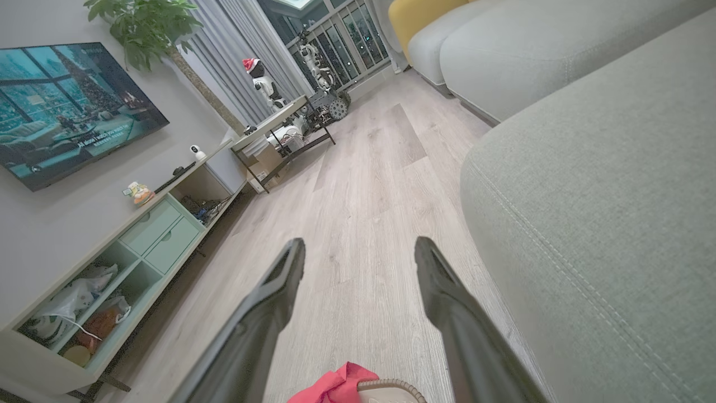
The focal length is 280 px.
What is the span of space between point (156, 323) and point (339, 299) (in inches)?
52.37

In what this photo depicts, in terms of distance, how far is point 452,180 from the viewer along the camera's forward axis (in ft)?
3.518

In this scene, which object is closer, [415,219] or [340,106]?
[415,219]

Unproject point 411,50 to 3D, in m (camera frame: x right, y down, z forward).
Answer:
(0.456, -1.277, 2.333)

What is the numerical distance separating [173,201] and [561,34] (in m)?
1.978

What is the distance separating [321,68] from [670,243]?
11.014 feet

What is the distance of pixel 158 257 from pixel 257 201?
0.945m

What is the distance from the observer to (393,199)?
1189 millimetres

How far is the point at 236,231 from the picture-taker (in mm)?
2054

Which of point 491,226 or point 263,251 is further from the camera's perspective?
point 263,251

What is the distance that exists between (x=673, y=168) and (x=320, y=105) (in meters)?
3.314

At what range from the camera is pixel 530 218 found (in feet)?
0.965

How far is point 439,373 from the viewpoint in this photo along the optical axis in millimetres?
561

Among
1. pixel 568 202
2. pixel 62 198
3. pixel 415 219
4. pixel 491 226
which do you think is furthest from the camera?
pixel 62 198

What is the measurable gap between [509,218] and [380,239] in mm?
721

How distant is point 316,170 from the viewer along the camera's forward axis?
2145 mm

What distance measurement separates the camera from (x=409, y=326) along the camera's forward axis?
0.686m

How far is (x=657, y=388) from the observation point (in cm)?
16.1

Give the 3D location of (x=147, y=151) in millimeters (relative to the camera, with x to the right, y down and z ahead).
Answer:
(-1609, -386, 2116)

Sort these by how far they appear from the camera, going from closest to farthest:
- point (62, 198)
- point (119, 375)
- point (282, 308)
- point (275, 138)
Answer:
point (282, 308) → point (119, 375) → point (62, 198) → point (275, 138)

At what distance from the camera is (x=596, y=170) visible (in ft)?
0.901

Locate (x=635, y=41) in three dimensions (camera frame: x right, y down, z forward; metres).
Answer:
(0.543, -0.314, 0.521)
